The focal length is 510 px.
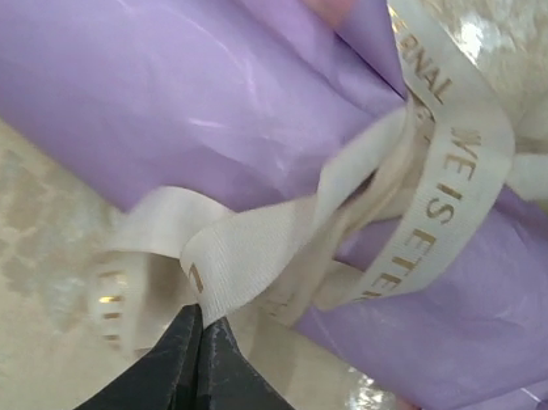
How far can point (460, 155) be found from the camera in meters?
0.160

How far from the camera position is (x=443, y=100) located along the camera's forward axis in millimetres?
208

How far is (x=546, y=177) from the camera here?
181 millimetres

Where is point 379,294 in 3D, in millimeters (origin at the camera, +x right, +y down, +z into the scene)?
(34, 29, 169)

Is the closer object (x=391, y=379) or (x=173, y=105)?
(x=173, y=105)

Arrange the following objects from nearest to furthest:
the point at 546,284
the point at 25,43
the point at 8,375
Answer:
the point at 25,43 → the point at 546,284 → the point at 8,375

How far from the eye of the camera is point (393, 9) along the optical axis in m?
0.230

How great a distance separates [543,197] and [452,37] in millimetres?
93

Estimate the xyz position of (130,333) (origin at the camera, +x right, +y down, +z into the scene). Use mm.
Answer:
(-52, 47, 179)

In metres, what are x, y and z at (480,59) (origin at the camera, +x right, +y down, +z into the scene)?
(0.092, -0.065, 0.240)

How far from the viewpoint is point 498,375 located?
0.190 metres

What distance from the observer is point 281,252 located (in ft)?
0.465

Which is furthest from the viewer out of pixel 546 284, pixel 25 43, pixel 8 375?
pixel 8 375

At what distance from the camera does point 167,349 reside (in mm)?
105

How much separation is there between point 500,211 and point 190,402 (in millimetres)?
138

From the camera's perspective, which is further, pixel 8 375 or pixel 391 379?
pixel 8 375

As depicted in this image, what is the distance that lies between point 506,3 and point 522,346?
152 mm

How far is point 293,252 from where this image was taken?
0.471ft

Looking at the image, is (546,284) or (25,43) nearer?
(25,43)

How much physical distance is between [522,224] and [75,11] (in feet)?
0.537

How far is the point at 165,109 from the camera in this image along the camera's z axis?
162mm

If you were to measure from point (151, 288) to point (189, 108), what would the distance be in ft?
0.214

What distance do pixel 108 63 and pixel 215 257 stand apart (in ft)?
0.238
